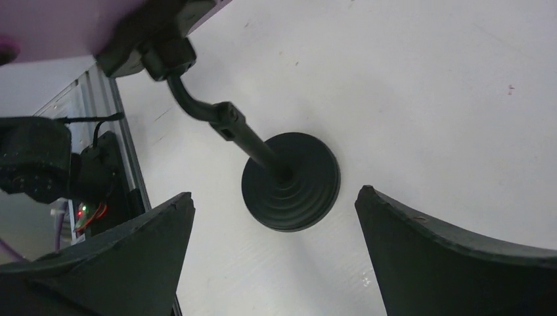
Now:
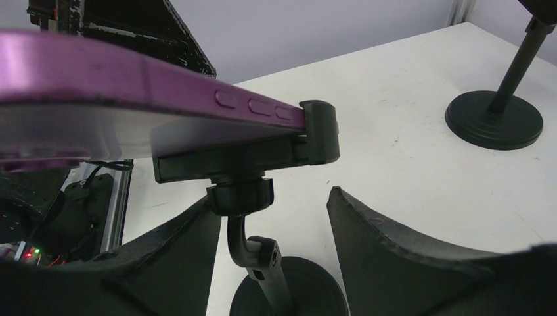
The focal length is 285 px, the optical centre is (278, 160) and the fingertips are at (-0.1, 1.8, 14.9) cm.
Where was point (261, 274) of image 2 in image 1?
[229, 132]
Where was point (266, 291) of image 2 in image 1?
[246, 151]
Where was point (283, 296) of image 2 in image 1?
[265, 153]
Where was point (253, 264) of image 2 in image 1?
[213, 120]
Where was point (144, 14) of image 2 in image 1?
out of view
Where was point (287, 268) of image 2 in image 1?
[278, 141]
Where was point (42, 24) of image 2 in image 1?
out of view
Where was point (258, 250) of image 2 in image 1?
[214, 110]
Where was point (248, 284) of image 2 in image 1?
[248, 164]
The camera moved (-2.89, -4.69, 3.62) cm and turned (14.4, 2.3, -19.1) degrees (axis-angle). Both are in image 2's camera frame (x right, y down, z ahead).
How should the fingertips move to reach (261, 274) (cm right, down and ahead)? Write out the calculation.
Same point in image 1: (229, 132)
Lens distortion: small
Without the rotation = (229, 132) rotated by (-14.4, -2.3, 19.1) degrees = (217, 186)
Parallax in y = 186 - 274 = -88 px
Pixels from centre = 186 - 160 = 26 px
Depth = (focal length × move down - pixels from centre × move ahead) / parallax = (285 × (-4.69) - 26 × 3.62) / (-88) = (-1336.65 - 94.12) / (-88) = -1430.77 / (-88) = 16.3 cm
Right of the camera = (x - centre x) × depth / focal length = (261 - 278) × 16.3 / 285 = -1.0 cm
Down from the camera = (y - centre y) × depth / focal length = (274 - 160) × 16.3 / 285 = 6.5 cm
Offset = (right, down, depth) - fingertips = (-1.0, 6.5, 16.3) - (-0.1, 1.8, 14.9) = (-0.9, 4.7, 1.4) cm
Would the fingertips close on that exact spot? no
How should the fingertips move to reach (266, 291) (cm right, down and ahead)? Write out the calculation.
Same point in image 1: (246, 151)
Lens distortion: small
Without the rotation = (246, 151) rotated by (-14.4, -2.3, 19.1) degrees = (227, 210)
Parallax in y = 210 - 291 = -81 px
Pixels from centre = 210 - 160 = 50 px
Depth = (focal length × move down - pixels from centre × move ahead) / parallax = (285 × (-4.69) - 50 × 3.62) / (-81) = (-1336.65 - 181) / (-81) = -1517.65 / (-81) = 18.7 cm
Right of the camera = (x - centre x) × depth / focal length = (266 - 278) × 18.7 / 285 = -0.8 cm
Down from the camera = (y - centre y) × depth / focal length = (291 - 160) × 18.7 / 285 = 8.6 cm
Offset = (right, down, depth) - fingertips = (-0.8, 8.6, 18.7) - (-0.1, 1.8, 14.9) = (-0.7, 6.8, 3.8) cm
Would the fingertips close on that exact spot? no
